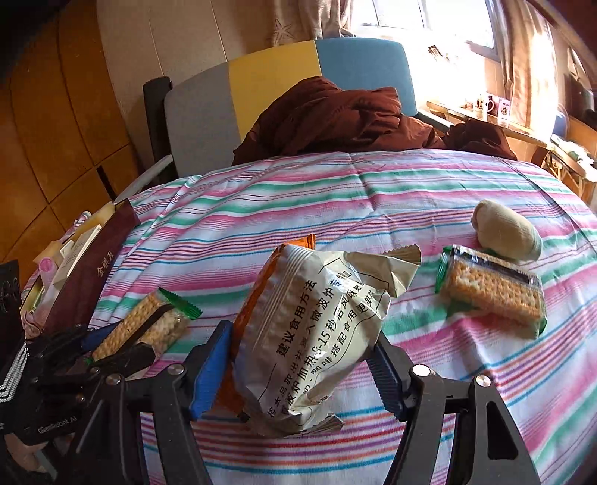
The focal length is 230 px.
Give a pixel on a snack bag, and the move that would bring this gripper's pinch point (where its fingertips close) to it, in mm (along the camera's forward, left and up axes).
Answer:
[313, 336], offset (-48, -5, 9)

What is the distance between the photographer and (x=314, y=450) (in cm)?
8.9

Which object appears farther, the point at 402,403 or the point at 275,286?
the point at 275,286

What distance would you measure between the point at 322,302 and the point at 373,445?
0.08 meters

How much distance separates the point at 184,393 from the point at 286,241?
172mm

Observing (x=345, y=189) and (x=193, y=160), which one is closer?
(x=345, y=189)

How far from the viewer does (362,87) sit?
2.204ft

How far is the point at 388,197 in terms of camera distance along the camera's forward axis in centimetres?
24.7

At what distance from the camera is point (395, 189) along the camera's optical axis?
10.14 inches

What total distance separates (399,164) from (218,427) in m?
0.38

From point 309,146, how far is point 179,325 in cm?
34.9

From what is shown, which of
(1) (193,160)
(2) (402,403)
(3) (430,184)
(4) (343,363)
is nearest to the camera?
(2) (402,403)

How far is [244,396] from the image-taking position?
0.291 feet

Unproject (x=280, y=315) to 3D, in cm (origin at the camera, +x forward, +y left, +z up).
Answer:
(9.3, 0.7, -2.2)

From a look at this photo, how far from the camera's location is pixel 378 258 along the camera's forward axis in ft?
0.34

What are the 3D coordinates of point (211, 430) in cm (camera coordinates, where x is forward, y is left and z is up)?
(10.1, 5.1, -9.9)

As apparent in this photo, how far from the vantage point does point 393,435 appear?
86mm

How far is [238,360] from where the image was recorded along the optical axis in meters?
0.10
